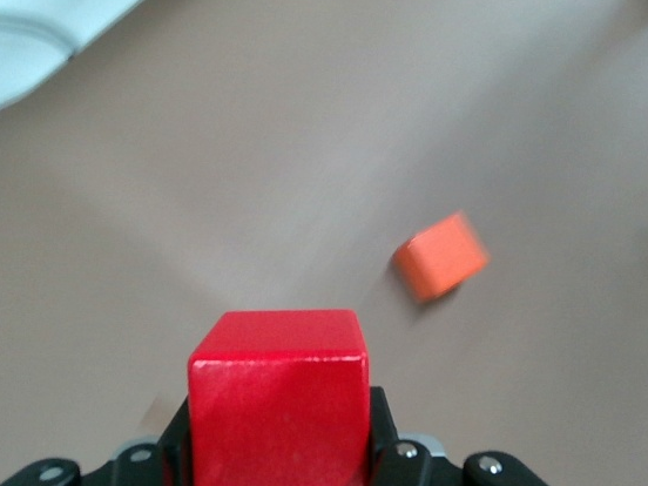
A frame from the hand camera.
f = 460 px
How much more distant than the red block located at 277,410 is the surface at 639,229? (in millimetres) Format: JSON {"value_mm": 340}
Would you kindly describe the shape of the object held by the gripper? It is shaped like a cube or a rectangular block.
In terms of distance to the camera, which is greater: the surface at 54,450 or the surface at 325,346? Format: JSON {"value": "surface at 54,450"}
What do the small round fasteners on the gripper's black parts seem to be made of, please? They seem to be metal.
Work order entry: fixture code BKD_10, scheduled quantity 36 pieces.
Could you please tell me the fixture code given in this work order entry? BKD_10
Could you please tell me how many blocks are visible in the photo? There are two blocks visible.
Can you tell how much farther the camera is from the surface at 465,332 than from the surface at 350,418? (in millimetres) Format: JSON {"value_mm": 284}
